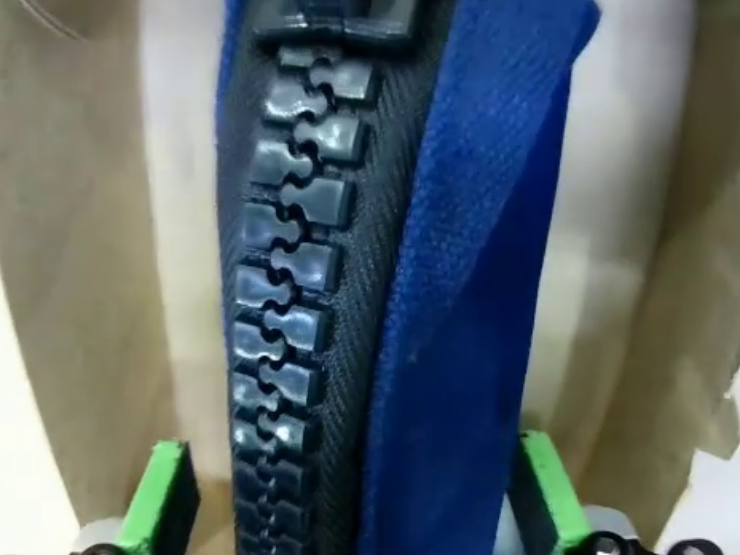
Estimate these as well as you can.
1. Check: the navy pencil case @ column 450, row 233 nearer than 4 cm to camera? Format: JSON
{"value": false}
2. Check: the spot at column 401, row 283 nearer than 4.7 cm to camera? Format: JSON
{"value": false}
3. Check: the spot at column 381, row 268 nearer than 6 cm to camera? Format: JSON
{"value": false}
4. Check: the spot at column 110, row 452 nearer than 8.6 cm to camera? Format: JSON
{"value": false}
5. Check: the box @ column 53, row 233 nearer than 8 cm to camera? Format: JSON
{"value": false}
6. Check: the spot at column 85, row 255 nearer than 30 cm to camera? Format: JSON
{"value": true}
